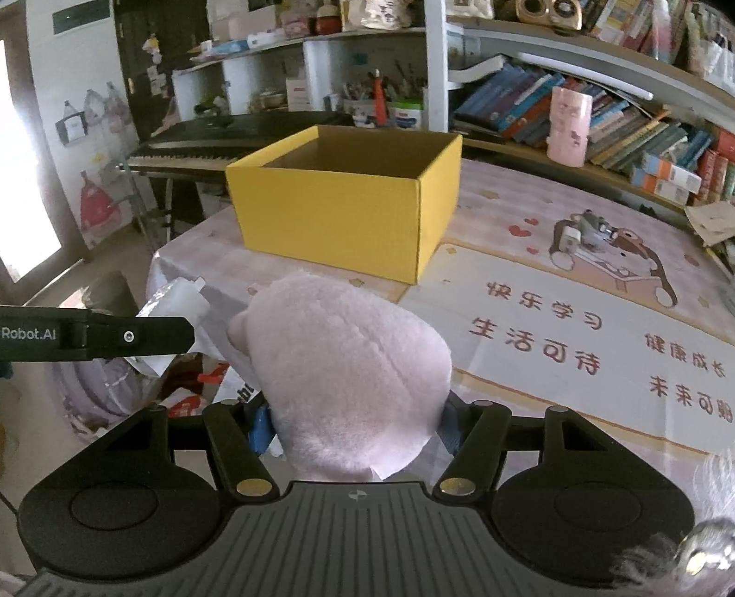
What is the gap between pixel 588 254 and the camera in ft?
1.340

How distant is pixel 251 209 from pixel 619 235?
56.4 cm

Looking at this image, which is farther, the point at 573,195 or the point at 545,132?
the point at 545,132

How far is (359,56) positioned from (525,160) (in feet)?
2.216

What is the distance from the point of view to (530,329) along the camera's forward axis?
31.0 centimetres

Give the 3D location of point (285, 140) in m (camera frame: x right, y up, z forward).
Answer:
(-0.115, 0.227, 0.450)

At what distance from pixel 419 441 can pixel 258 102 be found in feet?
4.346

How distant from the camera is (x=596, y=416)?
9.02 inches

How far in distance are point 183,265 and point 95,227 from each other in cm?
235.4

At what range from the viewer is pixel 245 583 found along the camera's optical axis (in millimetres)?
33

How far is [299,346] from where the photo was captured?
0.342 feet

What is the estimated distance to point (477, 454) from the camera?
6.6cm

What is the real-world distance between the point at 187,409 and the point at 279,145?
0.908 metres

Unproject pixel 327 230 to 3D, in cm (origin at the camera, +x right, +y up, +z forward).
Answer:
(-4.3, 7.4, 36.6)

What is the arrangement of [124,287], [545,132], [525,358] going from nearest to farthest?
[525,358] < [545,132] < [124,287]

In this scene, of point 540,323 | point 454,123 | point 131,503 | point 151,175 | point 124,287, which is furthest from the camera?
point 124,287

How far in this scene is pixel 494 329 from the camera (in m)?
0.314

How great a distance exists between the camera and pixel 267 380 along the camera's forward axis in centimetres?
10.3

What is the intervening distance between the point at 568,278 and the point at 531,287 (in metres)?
0.062

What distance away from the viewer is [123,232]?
2134 millimetres

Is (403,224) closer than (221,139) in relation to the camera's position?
Yes

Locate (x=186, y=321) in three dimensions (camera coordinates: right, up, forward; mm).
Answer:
(-84, -11, 146)

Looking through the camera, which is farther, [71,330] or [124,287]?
[124,287]
